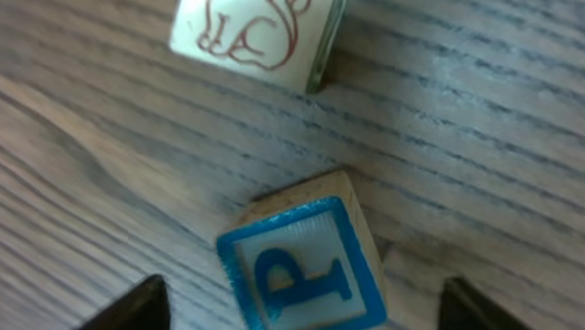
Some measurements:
- horizontal and vertical fingertip correction for the blue-faced block (millimeters; positive means right and down): [-1, -10]
- the blue-faced block distance to camera (millimeters): 94
